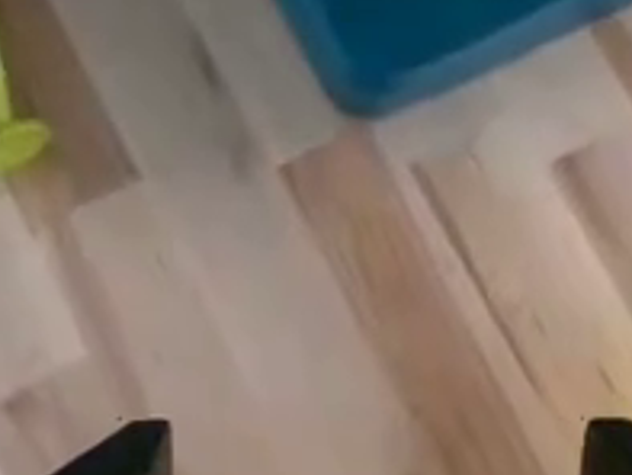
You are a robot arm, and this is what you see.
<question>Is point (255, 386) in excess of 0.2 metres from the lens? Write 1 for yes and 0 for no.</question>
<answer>1</answer>
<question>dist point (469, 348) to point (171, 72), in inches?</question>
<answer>5.8</answer>
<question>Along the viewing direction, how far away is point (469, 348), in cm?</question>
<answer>37.0</answer>
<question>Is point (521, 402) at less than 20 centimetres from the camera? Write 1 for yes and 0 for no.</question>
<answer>0</answer>
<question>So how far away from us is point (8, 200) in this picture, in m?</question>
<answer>0.365</answer>
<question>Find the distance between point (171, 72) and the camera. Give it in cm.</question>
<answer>38.3</answer>
